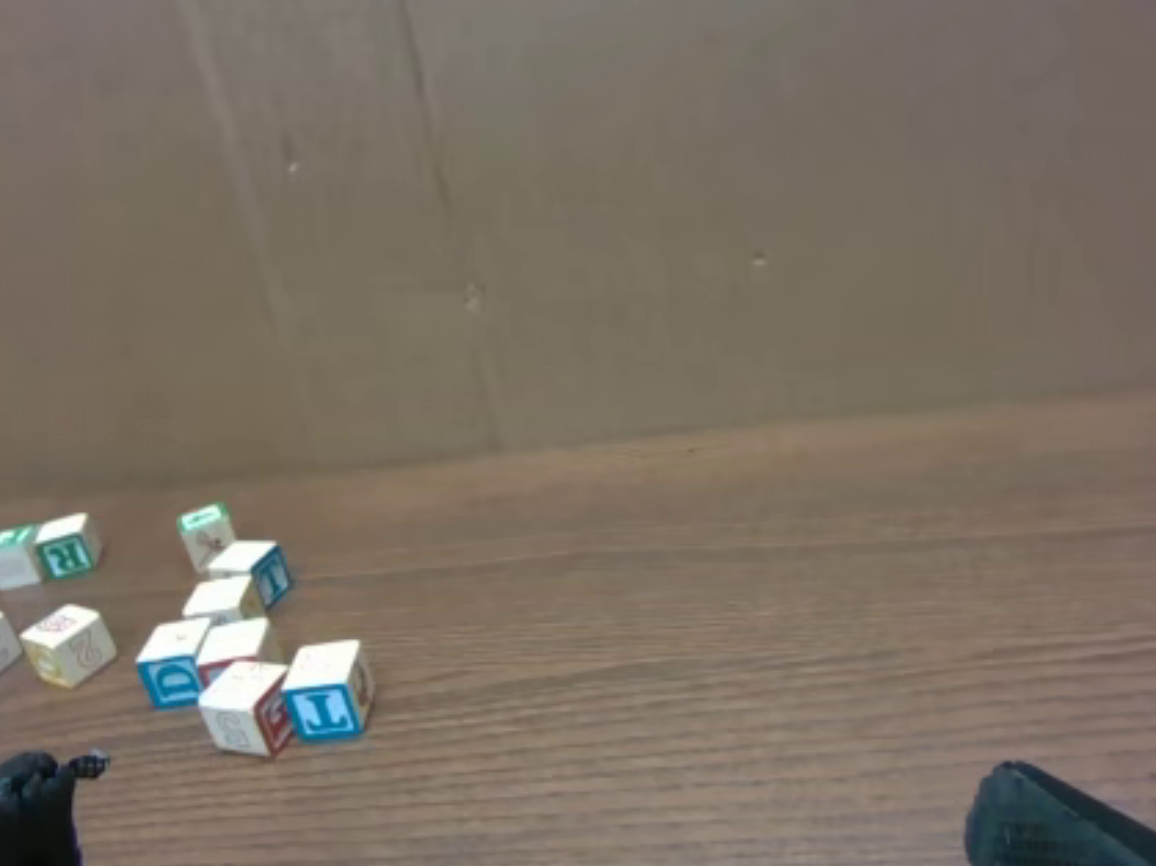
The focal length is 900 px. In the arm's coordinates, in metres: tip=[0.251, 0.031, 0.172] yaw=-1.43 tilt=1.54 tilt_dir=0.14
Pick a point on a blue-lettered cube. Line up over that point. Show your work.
Blue-lettered cube: at (326, 688)
Where the gripper would land: below the image
Offset right in the image ~ -0.124 m
Offset up in the image ~ 0.235 m
Image right, in the arm's axes = (cos(yaw), sin(yaw)) = (cos(-1.43), sin(-1.43)) = (0.140, -0.990)
Image up, in the arm's axes = (-sin(yaw), cos(yaw)) = (0.990, 0.140)
Move = offset right * image right + offset up * image up = -0.124 * (0.140, -0.990) + 0.235 * (0.990, 0.140) = (0.215, 0.156) m
Goal = tip + move = (0.251, 0.031) + (0.215, 0.156) = (0.466, 0.187) m
Distance to move = sqrt(0.215**2 + 0.156**2) = 0.266 m
Lined up before moving (within 0.02 m)? 0.266 >= 0.02, so no
